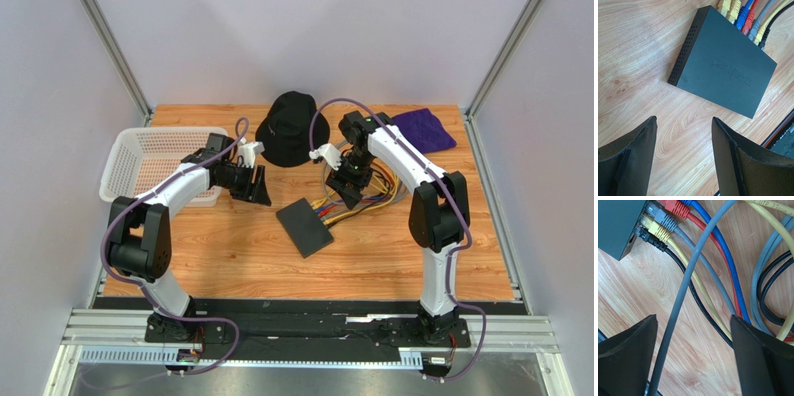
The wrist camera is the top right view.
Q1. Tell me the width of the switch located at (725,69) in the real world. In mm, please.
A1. approximately 98 mm

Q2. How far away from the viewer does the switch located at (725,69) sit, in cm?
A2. approximately 23.2 cm

